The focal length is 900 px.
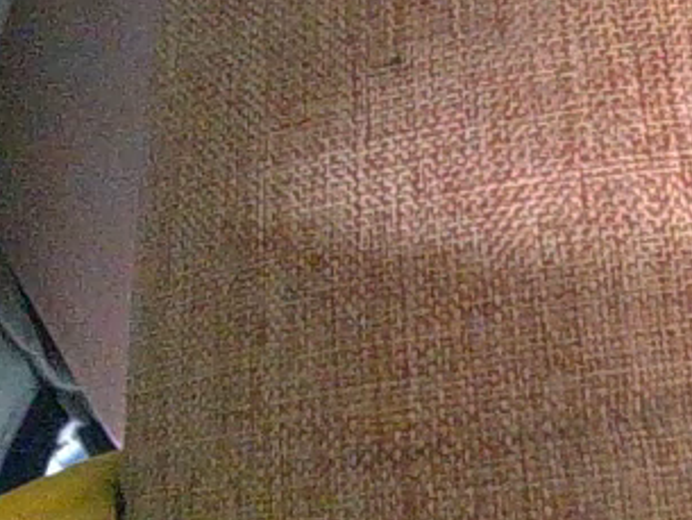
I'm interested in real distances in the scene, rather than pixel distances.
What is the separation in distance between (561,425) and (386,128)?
0.086ft

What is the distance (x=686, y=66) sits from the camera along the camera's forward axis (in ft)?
0.213

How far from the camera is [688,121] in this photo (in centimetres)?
6.4

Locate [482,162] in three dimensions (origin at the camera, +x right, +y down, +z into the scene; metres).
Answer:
(0.010, -0.007, 0.067)

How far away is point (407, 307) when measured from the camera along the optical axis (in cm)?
6.7

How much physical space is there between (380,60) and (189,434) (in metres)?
0.033

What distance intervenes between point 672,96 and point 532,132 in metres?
0.011

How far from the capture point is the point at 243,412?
2.80 inches

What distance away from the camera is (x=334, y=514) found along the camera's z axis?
0.067 m

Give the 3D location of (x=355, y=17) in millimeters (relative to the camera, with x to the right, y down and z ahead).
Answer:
(1, -20, 73)

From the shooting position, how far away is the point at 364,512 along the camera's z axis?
0.066 metres

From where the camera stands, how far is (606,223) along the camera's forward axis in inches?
2.52

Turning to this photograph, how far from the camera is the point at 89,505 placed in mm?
85

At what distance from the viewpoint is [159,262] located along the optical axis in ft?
0.259

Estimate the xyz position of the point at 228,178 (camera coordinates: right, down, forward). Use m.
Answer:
(-0.010, -0.007, 0.075)

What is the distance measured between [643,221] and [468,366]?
0.016 metres
